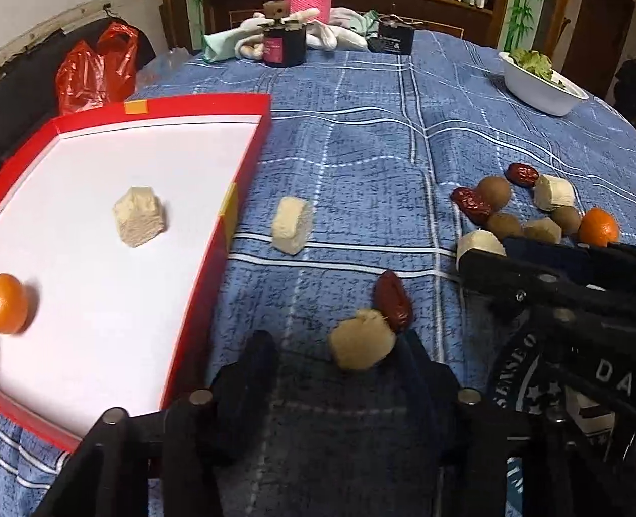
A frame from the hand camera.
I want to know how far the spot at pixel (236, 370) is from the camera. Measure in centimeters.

approx. 9.2 cm

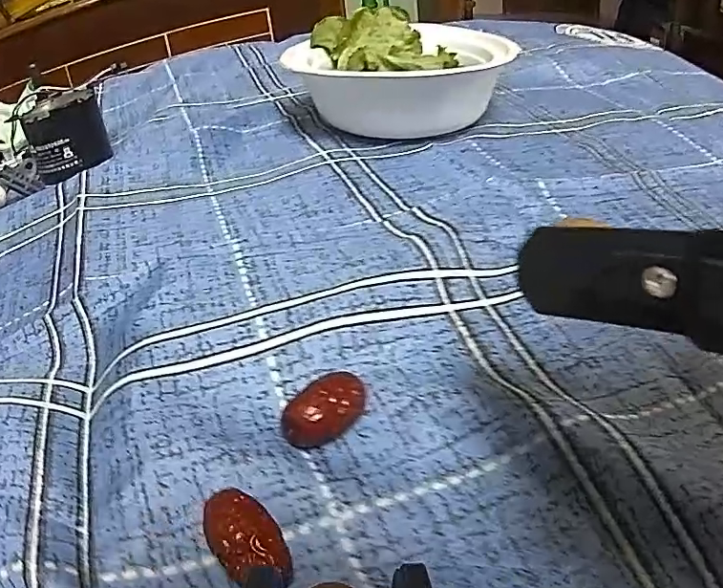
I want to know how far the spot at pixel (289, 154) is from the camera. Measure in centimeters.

approx. 34.8 cm

